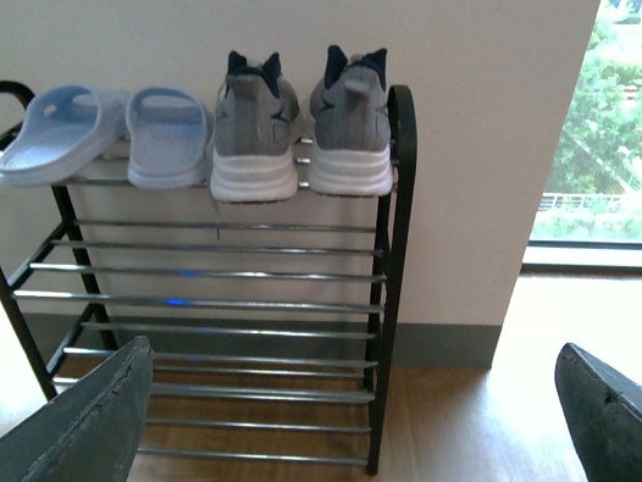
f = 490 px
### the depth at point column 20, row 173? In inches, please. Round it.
About 17 in.

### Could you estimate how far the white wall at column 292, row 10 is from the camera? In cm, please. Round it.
Approximately 49 cm.

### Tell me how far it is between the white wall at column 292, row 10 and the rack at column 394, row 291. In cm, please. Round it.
Close to 31 cm.

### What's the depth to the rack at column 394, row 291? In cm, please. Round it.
Maybe 50 cm.

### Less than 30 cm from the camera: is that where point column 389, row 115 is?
No

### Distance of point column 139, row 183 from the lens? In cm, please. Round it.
Looks like 47 cm.

